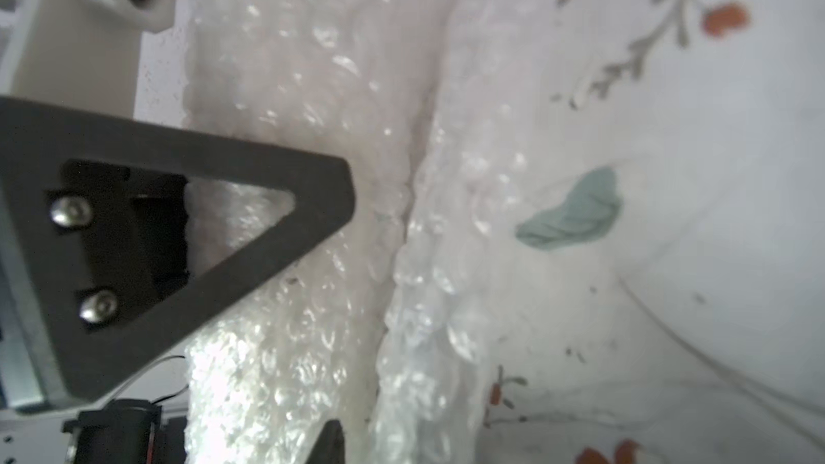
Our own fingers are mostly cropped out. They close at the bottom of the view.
Q: What's the left-right, up-down, front-back correction to get the jaws on the bubble wrap seen at [318, 28]?
A: Left: 17 mm, up: 95 mm, forward: 41 mm
